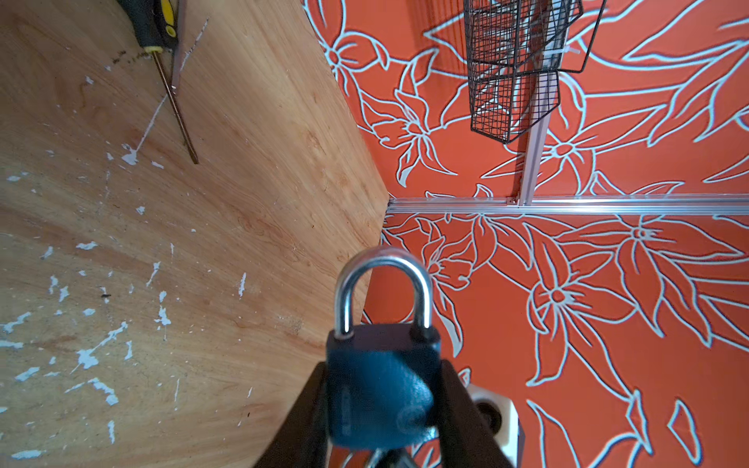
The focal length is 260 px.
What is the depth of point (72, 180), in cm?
20.3
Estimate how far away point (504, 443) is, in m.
0.155
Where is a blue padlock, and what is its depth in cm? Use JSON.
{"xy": [383, 359], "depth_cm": 8.1}
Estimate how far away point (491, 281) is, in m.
0.685
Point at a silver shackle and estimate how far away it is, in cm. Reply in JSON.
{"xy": [383, 256], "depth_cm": 7.8}
